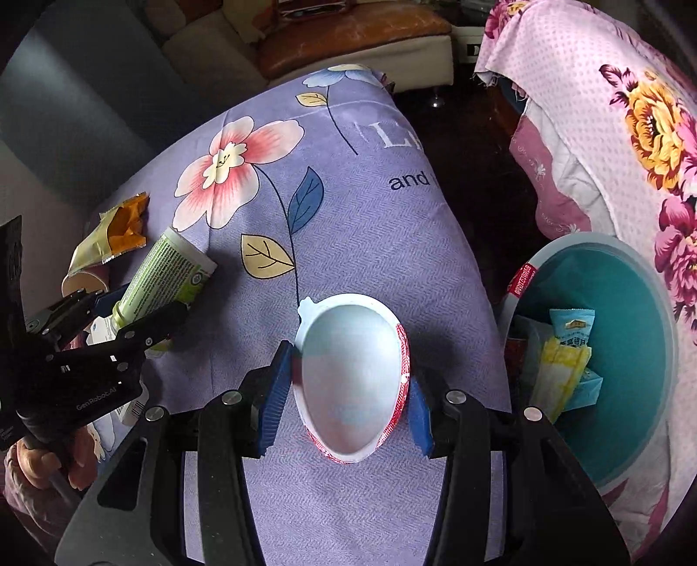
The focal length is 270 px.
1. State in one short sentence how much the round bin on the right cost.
I can't tell the bin's price from the photo.
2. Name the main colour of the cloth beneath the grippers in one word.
Purple
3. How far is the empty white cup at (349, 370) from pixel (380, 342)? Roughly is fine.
2 centimeters
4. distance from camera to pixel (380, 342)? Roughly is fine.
10 centimeters
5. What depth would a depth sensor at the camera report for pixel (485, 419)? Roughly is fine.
6 centimeters
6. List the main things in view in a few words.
Grippers, cup, green-print container, gold wrapper, bin, packets, floral fabrics
